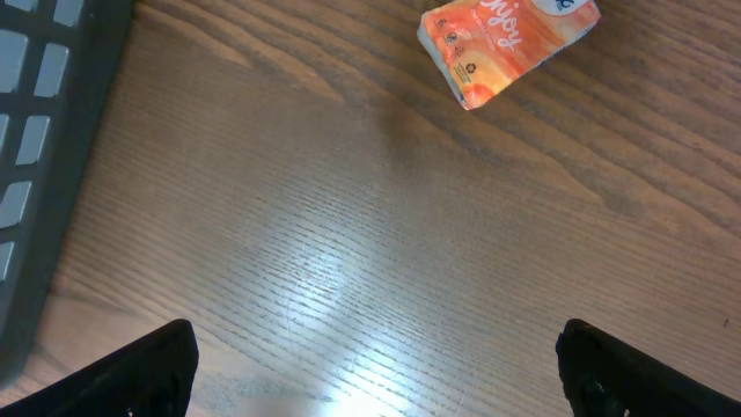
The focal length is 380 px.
1. fingertips—the orange Kleenex tissue pack distance?
Approximately 152 mm
